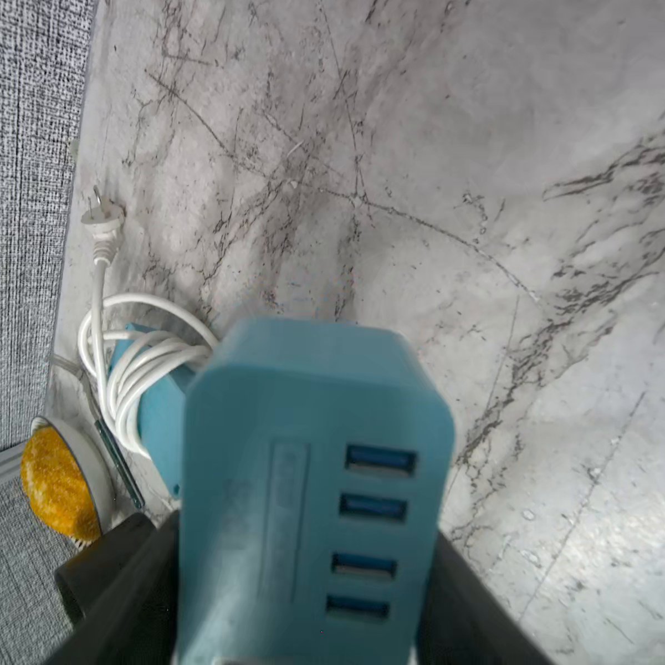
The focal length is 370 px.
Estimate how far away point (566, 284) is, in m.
0.153
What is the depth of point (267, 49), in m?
0.214
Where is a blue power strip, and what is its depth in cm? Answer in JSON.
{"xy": [320, 430], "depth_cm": 7.0}
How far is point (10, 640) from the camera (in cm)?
62.2
